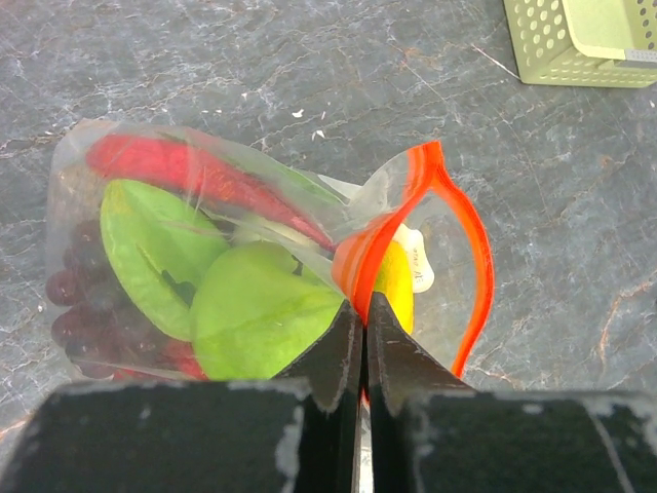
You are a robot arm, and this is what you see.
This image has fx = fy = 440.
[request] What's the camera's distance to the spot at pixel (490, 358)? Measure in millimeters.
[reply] 401 mm.
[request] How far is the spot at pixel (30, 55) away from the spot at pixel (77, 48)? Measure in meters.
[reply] 0.031 m.
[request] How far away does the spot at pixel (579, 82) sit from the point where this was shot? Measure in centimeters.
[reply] 46.6 cm.
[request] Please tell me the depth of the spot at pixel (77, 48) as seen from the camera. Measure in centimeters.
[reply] 35.1 cm.
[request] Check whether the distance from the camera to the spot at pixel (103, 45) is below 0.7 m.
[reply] Yes.
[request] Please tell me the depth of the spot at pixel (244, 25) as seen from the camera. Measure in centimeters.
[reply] 38.9 cm.
